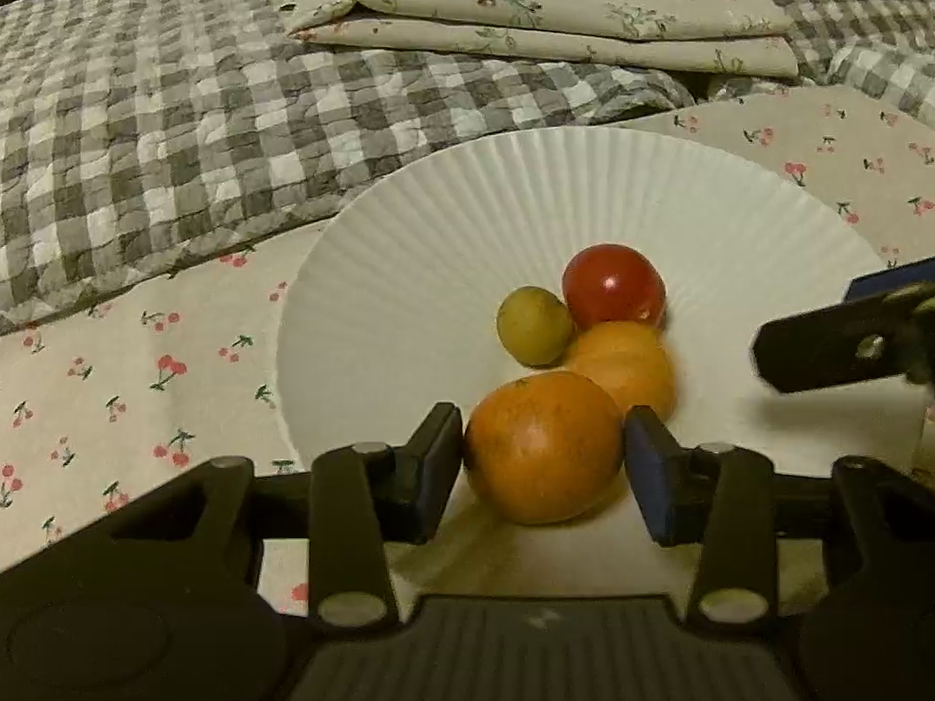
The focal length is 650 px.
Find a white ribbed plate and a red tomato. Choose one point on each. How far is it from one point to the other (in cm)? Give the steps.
White ribbed plate: pixel (393, 299), depth ≈ 22.2 cm
Red tomato: pixel (611, 283), depth ≈ 21.7 cm
Gap in the image plane ≈ 7.5 cm
Depth gap = 22.2 - 21.7 = 0.5 cm
Total distance = √(gap in the image plane² + depth gap²) = √(7.5² + 0.5²) = 7.5 cm
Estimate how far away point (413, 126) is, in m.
0.297
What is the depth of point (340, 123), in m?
0.290
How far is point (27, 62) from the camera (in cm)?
33.0
